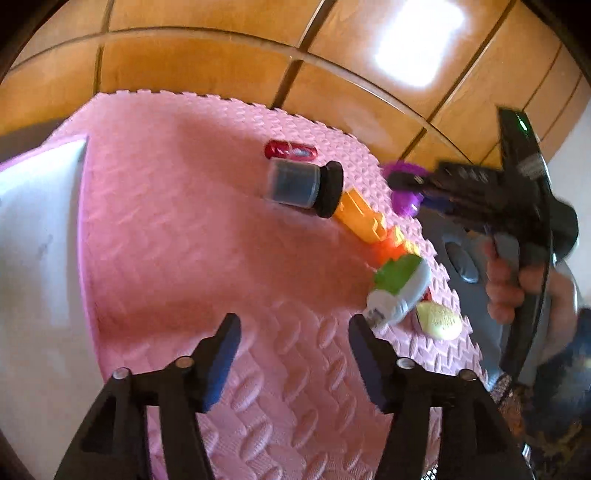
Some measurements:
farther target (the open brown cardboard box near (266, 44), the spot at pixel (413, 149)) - no open brown cardboard box in view
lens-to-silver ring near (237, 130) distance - not in this picture
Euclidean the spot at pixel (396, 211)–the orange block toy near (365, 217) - 3.8 cm
